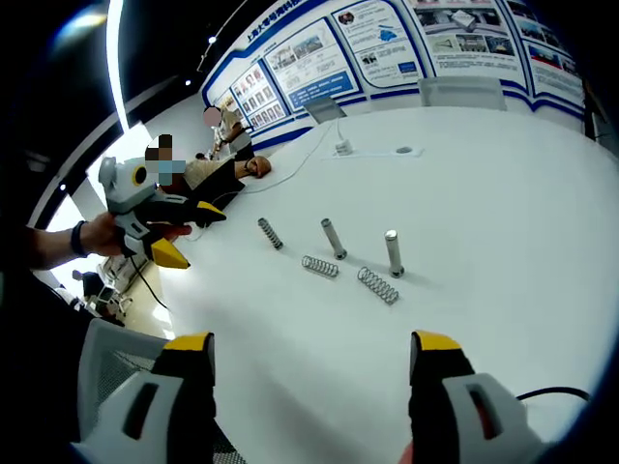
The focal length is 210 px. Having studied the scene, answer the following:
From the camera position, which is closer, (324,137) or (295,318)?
(295,318)

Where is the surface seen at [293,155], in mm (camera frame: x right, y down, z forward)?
(-76, -330, 741)

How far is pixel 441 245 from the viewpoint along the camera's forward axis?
7.94 inches

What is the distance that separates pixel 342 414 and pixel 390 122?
0.822m

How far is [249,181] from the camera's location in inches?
28.62

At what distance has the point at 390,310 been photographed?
0.177m

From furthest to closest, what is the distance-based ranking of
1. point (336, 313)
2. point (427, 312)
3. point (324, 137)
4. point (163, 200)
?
1. point (324, 137)
2. point (163, 200)
3. point (336, 313)
4. point (427, 312)

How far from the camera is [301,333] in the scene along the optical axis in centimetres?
19.8

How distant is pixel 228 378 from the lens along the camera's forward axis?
0.181 metres

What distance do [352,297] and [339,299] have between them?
0.046 feet

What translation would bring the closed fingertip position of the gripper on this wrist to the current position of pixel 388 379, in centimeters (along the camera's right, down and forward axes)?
(5.7, 5.2, 0.5)

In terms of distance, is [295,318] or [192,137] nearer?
[295,318]

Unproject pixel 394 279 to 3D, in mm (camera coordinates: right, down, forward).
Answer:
(85, 42, 200)

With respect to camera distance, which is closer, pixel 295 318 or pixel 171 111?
pixel 295 318

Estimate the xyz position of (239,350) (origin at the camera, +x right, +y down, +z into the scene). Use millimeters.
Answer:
(-89, 132, 208)

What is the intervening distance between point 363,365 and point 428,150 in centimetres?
44.0

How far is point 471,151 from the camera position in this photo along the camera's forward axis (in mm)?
307

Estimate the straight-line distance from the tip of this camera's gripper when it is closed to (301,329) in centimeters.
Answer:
8.4

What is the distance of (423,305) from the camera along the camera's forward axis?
164mm

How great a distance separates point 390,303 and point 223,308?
231 mm

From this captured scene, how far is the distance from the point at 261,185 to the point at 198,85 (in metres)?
4.760

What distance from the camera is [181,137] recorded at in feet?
11.101

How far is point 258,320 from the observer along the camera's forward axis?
23.2 centimetres

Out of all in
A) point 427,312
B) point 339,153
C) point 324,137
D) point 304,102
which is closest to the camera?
point 427,312

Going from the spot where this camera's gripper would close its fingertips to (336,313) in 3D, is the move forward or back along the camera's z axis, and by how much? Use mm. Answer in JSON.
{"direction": "forward", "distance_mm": 74}

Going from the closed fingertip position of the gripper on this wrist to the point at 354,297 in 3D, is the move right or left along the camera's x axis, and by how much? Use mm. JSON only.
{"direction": "right", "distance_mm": 39}

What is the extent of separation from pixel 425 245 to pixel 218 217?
270 mm
